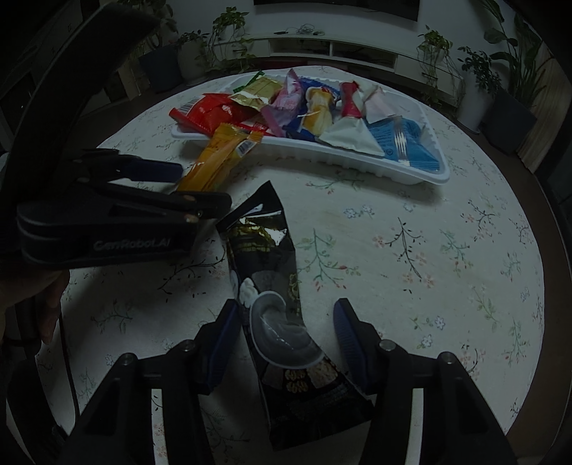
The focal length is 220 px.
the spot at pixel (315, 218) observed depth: 15.5 cm
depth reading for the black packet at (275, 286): 11.2 cm
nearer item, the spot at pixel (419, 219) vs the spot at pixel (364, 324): the spot at pixel (364, 324)
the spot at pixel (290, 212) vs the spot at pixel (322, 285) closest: the spot at pixel (322, 285)
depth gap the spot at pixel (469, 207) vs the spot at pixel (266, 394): 7.6 cm
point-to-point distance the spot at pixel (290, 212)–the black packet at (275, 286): 6.5 cm
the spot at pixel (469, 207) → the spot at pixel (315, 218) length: 16.1 cm
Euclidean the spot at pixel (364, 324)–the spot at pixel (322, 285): 4.3 cm
